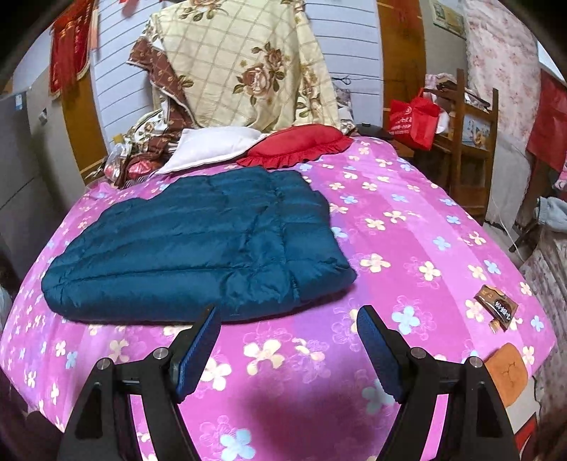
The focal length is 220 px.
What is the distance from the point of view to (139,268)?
23.3 cm

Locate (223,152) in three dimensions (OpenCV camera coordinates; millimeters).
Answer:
(-224, -355, 712)

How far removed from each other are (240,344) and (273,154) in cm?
58.2

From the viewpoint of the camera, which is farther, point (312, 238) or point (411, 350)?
point (312, 238)

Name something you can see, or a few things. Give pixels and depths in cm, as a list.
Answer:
- pink flowered bedspread (407,230): 36.6 cm
- teal quilted puffer jacket (198,244): 25.2 cm

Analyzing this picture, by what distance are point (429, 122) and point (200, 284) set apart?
1243 millimetres

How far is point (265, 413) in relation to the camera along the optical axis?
17.4cm

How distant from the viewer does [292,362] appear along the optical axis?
0.707 feet

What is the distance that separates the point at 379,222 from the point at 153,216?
1.325 ft

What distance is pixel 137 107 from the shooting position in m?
0.874

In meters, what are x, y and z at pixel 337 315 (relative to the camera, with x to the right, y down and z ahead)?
(0.064, 0.079, 0.255)

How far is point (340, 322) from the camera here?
0.247 m

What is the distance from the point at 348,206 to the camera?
0.444m

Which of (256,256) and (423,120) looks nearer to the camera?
(256,256)

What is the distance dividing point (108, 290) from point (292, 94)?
109.7 cm

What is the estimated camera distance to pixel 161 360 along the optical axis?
6.6 centimetres

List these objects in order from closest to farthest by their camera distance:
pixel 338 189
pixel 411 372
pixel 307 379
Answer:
pixel 411 372 < pixel 307 379 < pixel 338 189

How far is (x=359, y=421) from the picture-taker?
0.157 m
